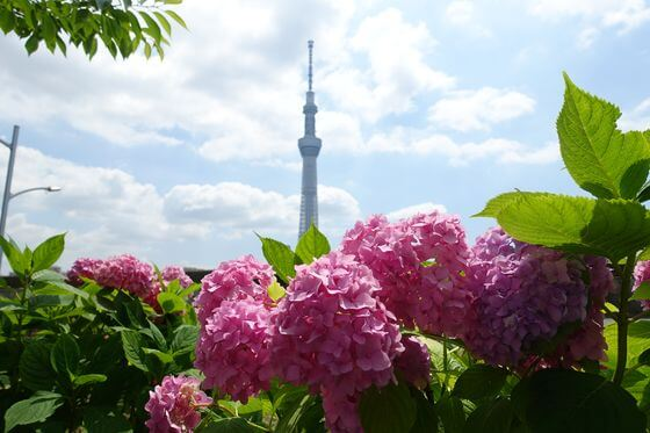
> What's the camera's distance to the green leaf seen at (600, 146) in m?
It's roughly 0.88m from the lens.
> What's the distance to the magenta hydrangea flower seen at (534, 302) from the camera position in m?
The magenta hydrangea flower seen at (534, 302) sits about 0.84m away.
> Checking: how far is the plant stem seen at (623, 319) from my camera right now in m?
The depth is 0.90m.
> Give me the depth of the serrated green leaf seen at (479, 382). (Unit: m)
Approximately 0.91m.
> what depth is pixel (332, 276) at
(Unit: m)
It's about 0.84m away.
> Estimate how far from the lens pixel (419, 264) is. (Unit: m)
Somewhere near 0.90m.
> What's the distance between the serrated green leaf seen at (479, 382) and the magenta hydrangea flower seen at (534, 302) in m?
That's roughly 0.12m.
